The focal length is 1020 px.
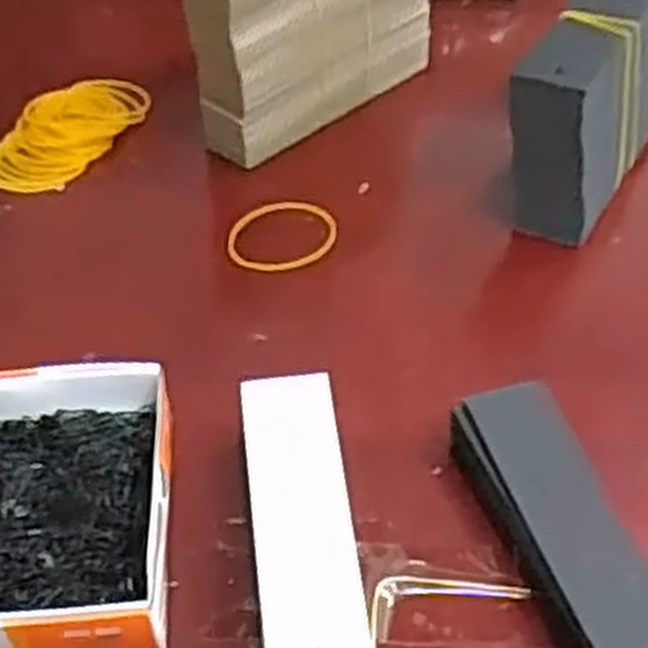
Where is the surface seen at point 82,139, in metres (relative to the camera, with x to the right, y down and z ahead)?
(-0.125, -0.092, 0.538)

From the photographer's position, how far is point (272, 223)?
49.0 cm

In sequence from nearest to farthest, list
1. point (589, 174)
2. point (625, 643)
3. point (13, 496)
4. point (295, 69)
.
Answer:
point (625, 643)
point (13, 496)
point (589, 174)
point (295, 69)

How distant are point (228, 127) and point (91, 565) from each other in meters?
0.249

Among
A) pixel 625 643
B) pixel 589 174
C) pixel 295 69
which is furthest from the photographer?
pixel 295 69

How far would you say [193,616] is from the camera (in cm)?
33.9

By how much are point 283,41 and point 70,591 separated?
280 millimetres

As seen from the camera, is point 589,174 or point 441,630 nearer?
point 441,630

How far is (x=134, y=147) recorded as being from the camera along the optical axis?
0.537m

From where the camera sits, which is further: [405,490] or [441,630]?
[405,490]

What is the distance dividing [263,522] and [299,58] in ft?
0.850

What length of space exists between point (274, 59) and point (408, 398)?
7.22 inches

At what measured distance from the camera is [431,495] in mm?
374

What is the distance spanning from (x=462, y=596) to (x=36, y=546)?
15.0 cm

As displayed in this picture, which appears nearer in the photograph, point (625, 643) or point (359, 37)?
point (625, 643)

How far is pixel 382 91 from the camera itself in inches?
22.42

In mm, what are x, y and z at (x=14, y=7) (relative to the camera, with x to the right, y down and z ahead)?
(-188, -188, 643)

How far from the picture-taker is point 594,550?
1.100ft

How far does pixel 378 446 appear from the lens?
389 mm

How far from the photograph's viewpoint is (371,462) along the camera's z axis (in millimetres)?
384

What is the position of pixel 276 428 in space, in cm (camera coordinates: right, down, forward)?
(-1.7, 3.8, 36.3)

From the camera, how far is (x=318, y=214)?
0.494 m

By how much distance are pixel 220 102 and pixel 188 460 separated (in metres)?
0.195
